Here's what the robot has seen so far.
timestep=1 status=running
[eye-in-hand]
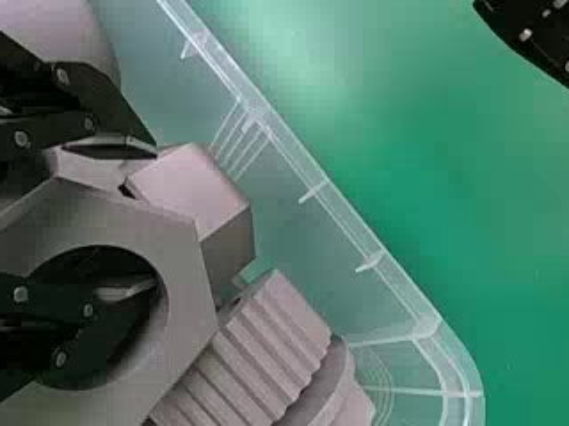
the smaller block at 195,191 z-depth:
21 cm
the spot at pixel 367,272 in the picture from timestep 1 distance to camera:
20 cm
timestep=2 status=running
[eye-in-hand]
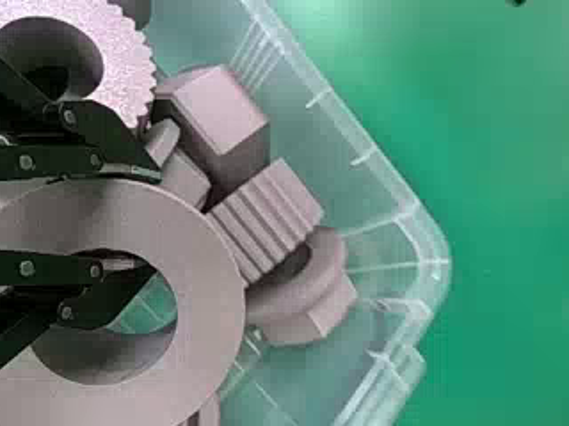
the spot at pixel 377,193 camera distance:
26 cm
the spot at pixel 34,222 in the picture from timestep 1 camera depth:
13 cm
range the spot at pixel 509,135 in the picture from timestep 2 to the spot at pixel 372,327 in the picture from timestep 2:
44 cm
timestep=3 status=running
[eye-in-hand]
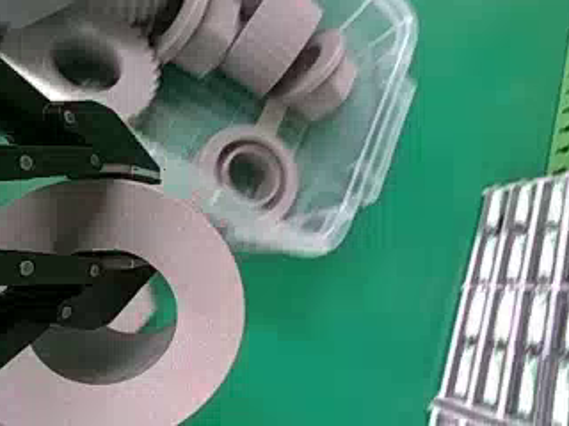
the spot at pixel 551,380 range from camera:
38 cm
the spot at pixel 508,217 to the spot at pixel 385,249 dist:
20 cm
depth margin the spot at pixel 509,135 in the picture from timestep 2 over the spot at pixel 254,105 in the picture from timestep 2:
26 cm
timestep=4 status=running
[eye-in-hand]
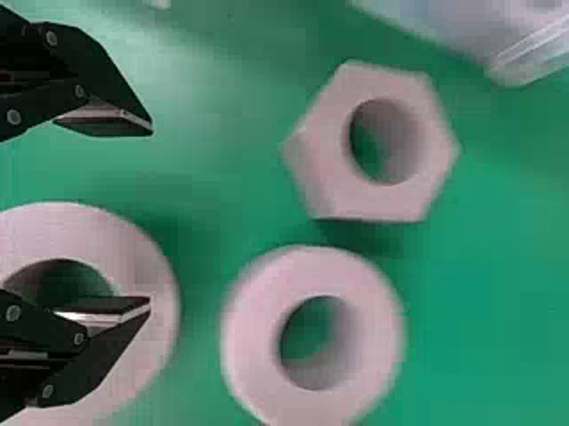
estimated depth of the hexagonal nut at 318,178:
21 cm
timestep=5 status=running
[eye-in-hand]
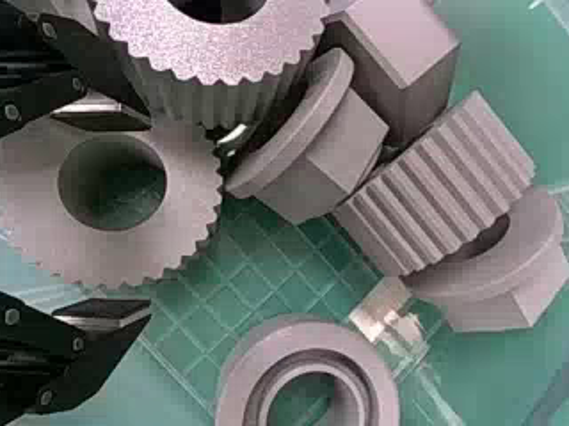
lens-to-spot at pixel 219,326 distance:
25 cm
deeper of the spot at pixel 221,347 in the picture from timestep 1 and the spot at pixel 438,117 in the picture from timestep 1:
the spot at pixel 438,117 in the picture from timestep 1
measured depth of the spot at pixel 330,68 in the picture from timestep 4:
26 cm
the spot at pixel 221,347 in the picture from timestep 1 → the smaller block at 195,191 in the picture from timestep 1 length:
9 cm
